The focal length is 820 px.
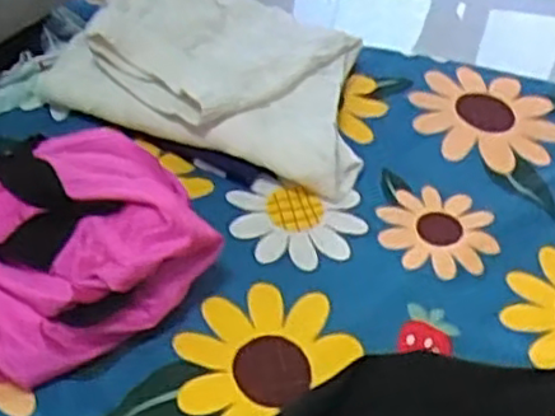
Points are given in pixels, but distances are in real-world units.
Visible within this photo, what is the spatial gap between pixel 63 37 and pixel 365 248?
429mm

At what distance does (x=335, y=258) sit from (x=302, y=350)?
10.2 cm

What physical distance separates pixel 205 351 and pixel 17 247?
16.6 cm

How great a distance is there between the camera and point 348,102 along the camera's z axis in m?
0.878

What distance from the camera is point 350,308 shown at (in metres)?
0.676

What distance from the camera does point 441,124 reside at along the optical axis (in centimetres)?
86.3

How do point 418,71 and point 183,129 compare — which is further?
point 418,71

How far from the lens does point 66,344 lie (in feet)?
1.996

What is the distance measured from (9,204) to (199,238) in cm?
16.1

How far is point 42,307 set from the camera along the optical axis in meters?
0.599

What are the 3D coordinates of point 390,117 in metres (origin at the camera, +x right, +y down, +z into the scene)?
(0.121, -0.097, 0.872)

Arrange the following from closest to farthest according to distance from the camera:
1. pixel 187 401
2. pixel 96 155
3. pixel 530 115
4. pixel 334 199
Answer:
pixel 187 401 → pixel 96 155 → pixel 334 199 → pixel 530 115

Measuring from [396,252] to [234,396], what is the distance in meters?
0.204

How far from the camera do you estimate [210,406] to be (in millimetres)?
612

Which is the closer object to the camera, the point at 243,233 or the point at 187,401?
the point at 187,401

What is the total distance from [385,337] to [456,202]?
177 millimetres

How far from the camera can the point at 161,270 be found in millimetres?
610

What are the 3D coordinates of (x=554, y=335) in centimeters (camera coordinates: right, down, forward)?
(22.6, 10.4, 67.4)

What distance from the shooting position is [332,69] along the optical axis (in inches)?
32.66

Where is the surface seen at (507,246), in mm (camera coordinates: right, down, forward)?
(207, 34, 741)

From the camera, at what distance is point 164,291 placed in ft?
2.051

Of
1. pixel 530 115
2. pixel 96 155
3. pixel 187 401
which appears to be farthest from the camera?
pixel 530 115

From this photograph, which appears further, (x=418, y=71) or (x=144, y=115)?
(x=418, y=71)
